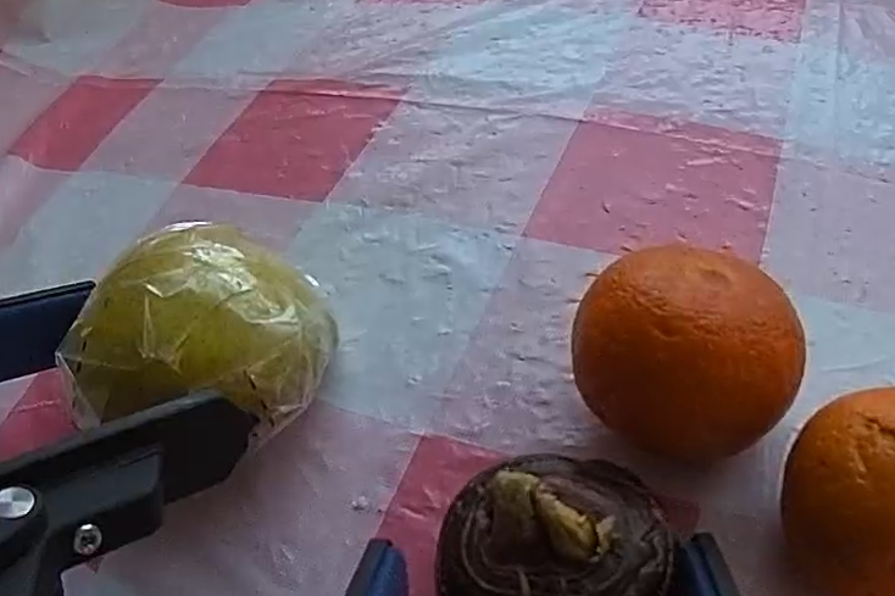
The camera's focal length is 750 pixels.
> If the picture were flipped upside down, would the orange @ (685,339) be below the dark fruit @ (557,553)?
yes
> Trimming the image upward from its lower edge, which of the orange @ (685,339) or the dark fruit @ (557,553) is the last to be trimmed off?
the orange
